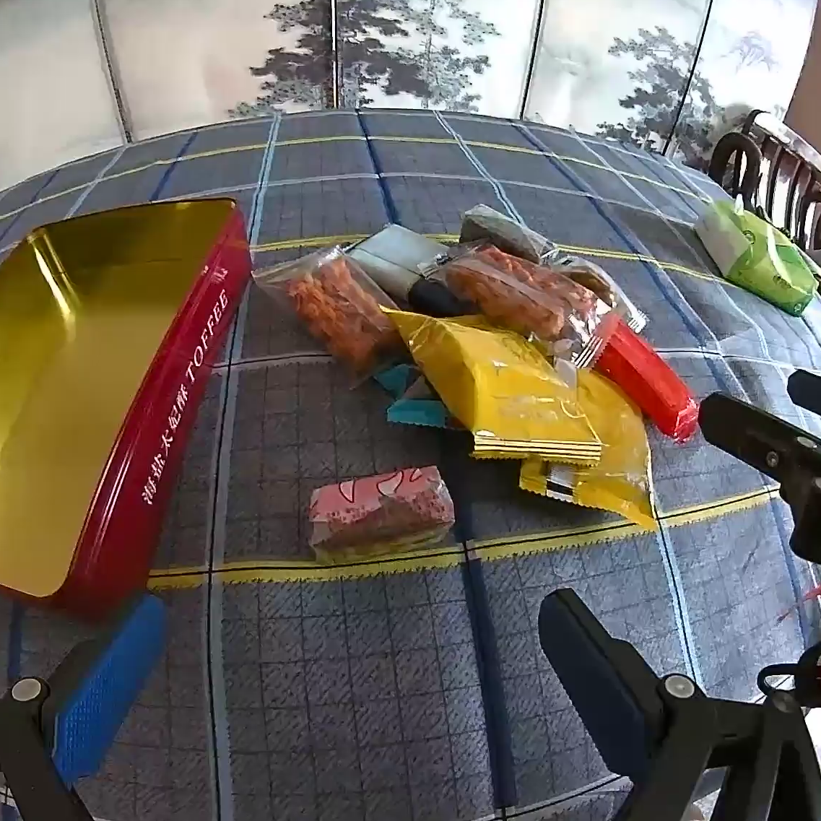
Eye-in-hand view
**Question:** need width of the small pink packet at <381, 512>
Answer in a sentence.
**Answer:** The width of the small pink packet at <381, 512> is 0.027 m.

**Question:** distance camera the small pink packet at <381, 512>
Answer in a sentence.
**Answer:** The scene depth at the small pink packet at <381, 512> is 0.150 m.

**Question:** How long is it, the small pink packet at <381, 512>? Answer in a sentence.
**Answer:** The estimated length of the small pink packet at <381, 512> is 0.050 m.

**Question:** Range to the red packet at <645, 378>? Answer in a sentence.
**Answer:** In camera coordinates, the red packet at <645, 378> has a depth of 0.192 m.

**Question:** what is distance of the red toffee tin to the camera
Answer in a sentence.
**Answer:** The camera sees the red toffee tin at a depth of 0.189 m.

